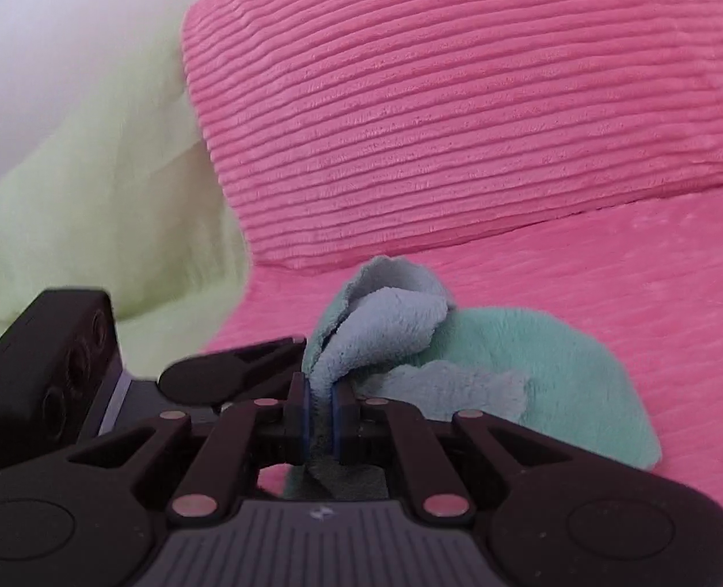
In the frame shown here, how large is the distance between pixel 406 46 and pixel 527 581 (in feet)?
1.499

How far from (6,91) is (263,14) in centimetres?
65.4

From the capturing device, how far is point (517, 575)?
0.044 metres

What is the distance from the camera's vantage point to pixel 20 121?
61.6cm

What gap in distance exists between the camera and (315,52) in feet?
1.355

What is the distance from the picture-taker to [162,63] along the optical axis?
506mm

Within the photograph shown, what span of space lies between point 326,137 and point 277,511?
0.446 meters

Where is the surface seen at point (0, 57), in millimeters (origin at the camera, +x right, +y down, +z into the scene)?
(-747, -502, 553)

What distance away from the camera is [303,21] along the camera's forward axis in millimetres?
405

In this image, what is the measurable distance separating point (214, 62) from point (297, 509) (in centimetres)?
53.9

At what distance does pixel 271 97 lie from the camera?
0.449 metres

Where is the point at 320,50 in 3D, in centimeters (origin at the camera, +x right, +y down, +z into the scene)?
(-4.0, -26.3, 41.1)

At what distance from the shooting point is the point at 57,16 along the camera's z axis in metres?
0.532

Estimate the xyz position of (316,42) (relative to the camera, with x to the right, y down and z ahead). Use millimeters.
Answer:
(-45, -275, 411)

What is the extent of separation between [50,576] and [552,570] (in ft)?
0.212

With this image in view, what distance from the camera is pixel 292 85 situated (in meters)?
0.435

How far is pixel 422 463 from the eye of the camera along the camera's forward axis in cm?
7.2
